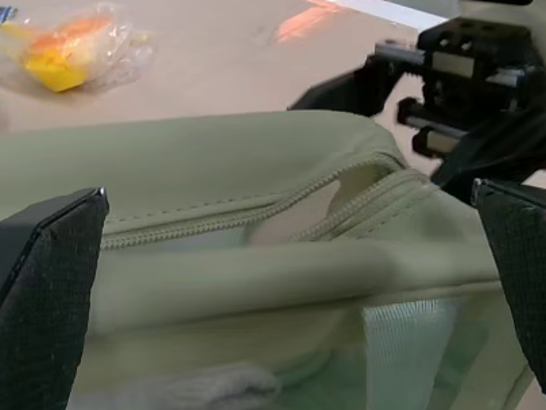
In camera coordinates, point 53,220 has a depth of 3.2 inches.
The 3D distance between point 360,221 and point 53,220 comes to 3.4 inches.
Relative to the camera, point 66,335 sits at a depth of 3.2 inches.
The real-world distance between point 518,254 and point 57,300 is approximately 2.9 inches.
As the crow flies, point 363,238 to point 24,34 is 15.9 inches.
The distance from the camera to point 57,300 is 3.0 inches.
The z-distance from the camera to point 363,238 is 5.5 inches.
